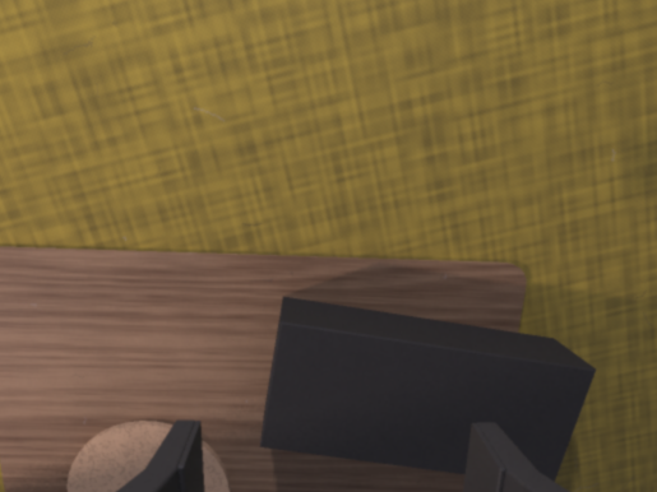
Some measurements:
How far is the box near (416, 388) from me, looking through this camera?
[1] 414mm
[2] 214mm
2
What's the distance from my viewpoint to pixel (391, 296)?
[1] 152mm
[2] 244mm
2
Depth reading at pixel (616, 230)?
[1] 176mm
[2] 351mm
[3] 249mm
3
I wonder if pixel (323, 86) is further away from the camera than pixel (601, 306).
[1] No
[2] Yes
1
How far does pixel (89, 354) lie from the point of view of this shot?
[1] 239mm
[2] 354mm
1
